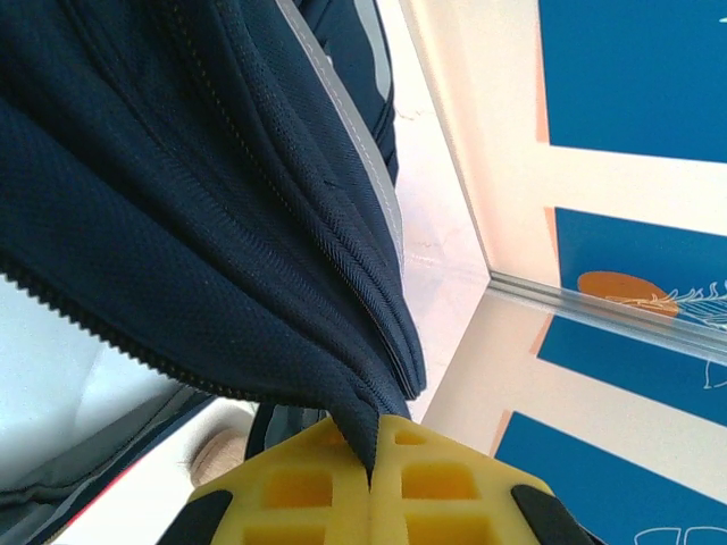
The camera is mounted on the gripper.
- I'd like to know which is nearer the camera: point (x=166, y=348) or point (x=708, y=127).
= point (x=166, y=348)
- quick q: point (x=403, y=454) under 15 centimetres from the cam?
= yes
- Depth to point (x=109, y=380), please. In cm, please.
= 31.2
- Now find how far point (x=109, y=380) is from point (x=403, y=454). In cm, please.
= 30.7
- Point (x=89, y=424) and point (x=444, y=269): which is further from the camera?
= point (x=444, y=269)
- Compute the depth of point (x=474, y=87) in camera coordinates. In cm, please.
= 55.6
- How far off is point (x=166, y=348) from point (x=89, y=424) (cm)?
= 30.3
